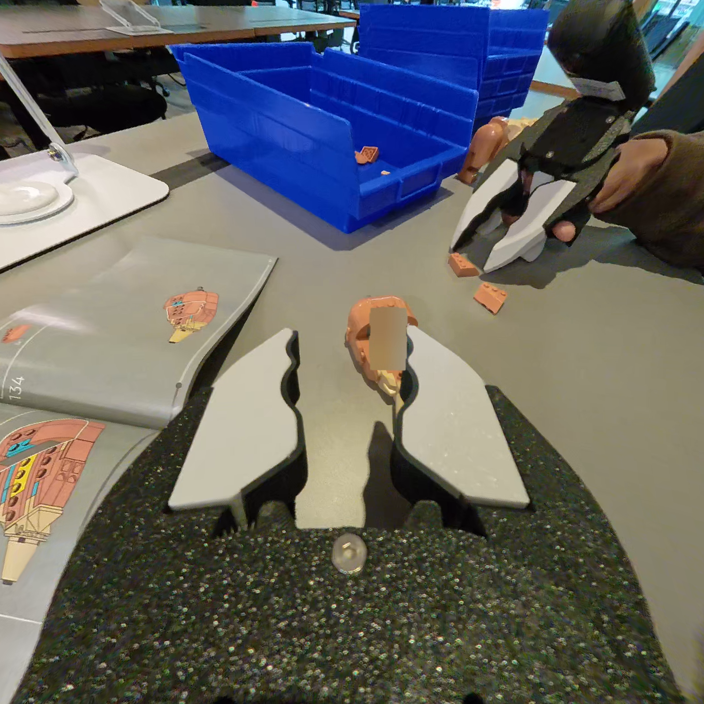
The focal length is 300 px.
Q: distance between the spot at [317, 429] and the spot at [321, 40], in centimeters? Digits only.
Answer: 316.3
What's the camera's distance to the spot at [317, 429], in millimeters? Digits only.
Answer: 181
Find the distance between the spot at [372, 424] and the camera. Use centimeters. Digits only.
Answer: 18.7
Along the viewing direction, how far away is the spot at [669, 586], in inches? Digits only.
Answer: 5.8
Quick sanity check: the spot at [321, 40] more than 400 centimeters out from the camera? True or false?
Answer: false
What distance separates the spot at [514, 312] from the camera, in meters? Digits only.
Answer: 0.264
